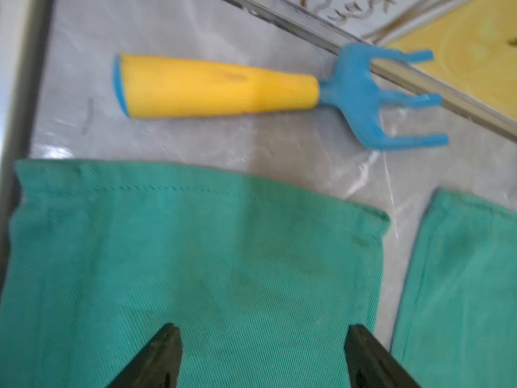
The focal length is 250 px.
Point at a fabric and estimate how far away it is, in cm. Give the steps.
Pixel: (241, 257)
Edge pixels: (2, 292), (377, 304)
Size in pixels = sqrt((377 - 2)**2 + (304 - 292)**2) = 375 px
Actual size ~ 22.1 cm
Distance = focal length * actual size / size in pixels = 250 * 22.1 / 375 = 14.7 cm
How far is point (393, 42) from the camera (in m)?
0.23
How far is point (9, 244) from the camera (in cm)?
11.2
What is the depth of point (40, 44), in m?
0.11
